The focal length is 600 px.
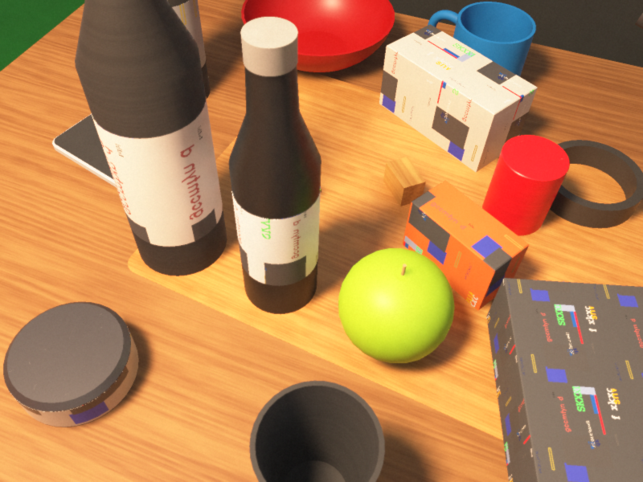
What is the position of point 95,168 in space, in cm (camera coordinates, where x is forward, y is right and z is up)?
(56.1, -21.3, 6.8)

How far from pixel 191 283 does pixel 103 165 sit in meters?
0.162

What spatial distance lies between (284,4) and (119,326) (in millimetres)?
469

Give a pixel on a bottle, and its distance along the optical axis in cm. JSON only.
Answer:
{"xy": [275, 174], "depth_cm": 36.0}

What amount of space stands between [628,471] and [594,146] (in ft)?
1.084

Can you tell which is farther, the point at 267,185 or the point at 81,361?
the point at 81,361

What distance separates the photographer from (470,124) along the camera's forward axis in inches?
21.83

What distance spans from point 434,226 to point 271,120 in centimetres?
18.5

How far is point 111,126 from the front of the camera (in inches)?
14.79

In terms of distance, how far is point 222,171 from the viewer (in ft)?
1.883

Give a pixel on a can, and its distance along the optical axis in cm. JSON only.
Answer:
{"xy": [71, 364], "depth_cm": 40.4}

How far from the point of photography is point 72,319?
0.426 m

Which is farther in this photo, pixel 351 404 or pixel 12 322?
pixel 12 322

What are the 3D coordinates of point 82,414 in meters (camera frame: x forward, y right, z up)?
(0.399, -0.160, -0.116)

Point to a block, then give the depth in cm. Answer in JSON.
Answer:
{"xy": [403, 181], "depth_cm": 53.8}

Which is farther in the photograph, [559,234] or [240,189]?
[559,234]

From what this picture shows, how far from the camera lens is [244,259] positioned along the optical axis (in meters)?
0.438

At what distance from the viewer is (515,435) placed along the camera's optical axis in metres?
0.389

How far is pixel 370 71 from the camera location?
26.90 inches

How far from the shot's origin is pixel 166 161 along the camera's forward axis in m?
0.397
